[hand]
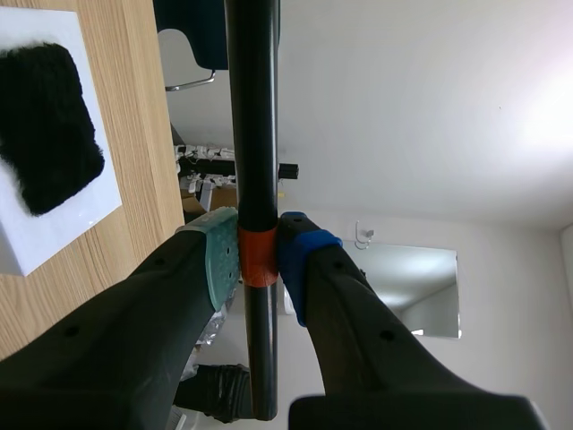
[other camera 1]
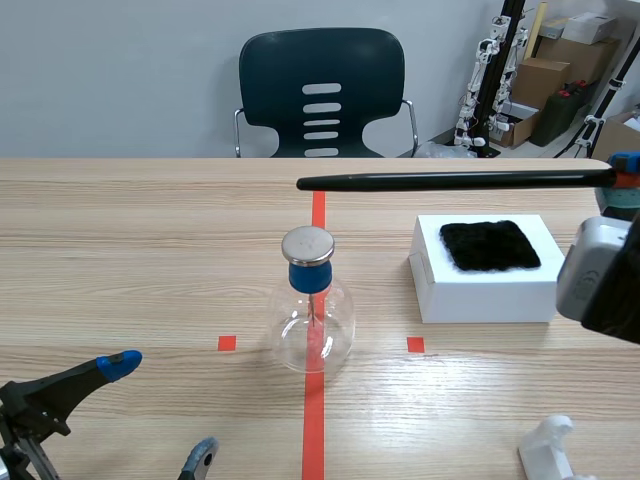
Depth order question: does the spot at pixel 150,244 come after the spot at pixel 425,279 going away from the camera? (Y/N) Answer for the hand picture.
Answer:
N
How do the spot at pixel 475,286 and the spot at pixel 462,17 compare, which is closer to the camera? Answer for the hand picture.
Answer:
the spot at pixel 462,17
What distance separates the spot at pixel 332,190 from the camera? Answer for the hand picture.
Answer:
around 234 cm
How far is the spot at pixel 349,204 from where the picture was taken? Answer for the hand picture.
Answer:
around 248 cm
